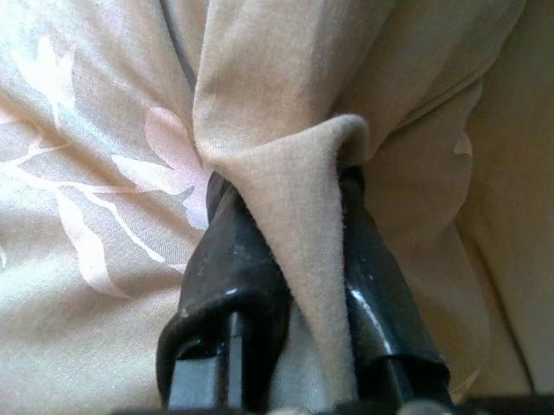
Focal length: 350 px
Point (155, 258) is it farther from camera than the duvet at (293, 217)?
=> Yes
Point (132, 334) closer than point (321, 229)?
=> No
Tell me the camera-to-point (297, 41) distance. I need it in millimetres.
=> 60 mm
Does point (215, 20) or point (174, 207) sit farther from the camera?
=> Point (174, 207)
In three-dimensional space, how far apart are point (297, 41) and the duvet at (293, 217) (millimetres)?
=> 31 mm
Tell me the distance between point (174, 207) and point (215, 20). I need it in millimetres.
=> 48 mm
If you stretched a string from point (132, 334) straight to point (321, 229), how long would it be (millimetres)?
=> 60 mm
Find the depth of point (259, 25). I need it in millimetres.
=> 61 mm
